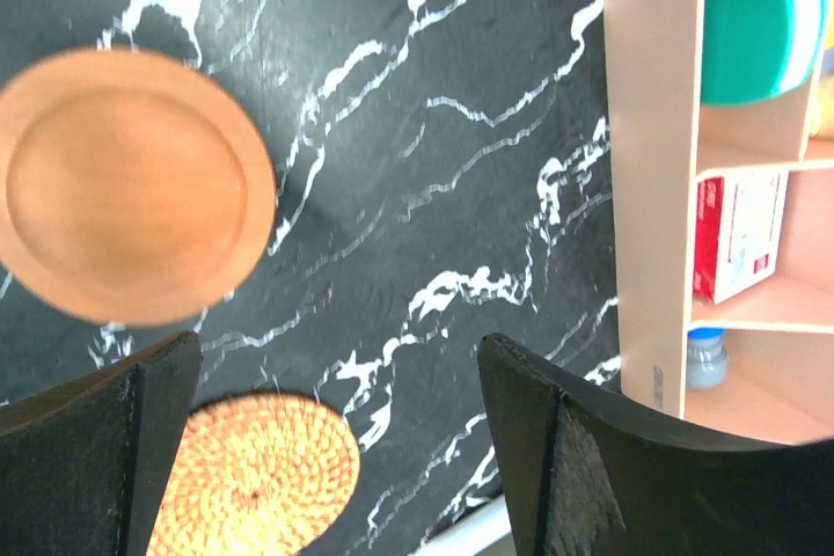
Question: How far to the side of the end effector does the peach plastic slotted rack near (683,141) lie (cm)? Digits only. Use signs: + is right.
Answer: 13.4

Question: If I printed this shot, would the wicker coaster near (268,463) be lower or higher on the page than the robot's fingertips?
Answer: lower

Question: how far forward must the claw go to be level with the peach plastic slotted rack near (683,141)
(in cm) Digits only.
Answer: 8.2

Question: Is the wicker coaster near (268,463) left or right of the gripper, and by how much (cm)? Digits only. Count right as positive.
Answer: -3.5

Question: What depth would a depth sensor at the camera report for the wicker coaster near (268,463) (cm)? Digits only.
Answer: 22.9

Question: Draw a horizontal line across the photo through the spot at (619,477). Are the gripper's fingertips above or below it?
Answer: above

